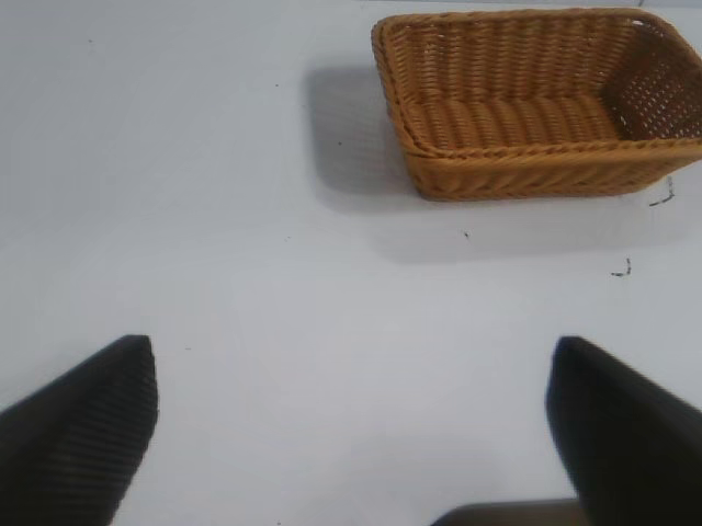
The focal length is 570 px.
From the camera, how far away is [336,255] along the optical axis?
0.40 m

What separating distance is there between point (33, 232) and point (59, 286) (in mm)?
52

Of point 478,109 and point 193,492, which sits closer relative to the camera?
point 193,492

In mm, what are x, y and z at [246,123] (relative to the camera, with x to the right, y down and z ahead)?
(-93, -104, 473)

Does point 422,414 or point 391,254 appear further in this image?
point 391,254

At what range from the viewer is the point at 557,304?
0.39 meters

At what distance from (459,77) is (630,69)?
0.481ft

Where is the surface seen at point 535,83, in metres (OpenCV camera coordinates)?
(0.157, -0.146, 0.503)

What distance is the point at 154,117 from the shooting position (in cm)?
46.8

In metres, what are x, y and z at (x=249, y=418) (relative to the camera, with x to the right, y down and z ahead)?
(-0.063, 0.098, 0.330)

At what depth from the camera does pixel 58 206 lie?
409 millimetres

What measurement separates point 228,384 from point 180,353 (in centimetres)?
3.7

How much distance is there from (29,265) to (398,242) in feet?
0.82

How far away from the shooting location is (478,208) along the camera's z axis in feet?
1.42

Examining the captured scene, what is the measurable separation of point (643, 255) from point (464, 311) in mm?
150

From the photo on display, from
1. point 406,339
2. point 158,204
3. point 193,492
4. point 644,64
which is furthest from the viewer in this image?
point 644,64

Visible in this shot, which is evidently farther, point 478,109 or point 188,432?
point 478,109

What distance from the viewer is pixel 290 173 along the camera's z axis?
44.5cm

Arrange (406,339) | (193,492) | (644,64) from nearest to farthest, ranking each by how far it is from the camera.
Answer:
(193,492) → (406,339) → (644,64)

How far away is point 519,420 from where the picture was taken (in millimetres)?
341

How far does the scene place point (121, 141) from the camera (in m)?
0.45

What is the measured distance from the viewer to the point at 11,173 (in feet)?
1.39

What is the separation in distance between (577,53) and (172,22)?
0.37 m
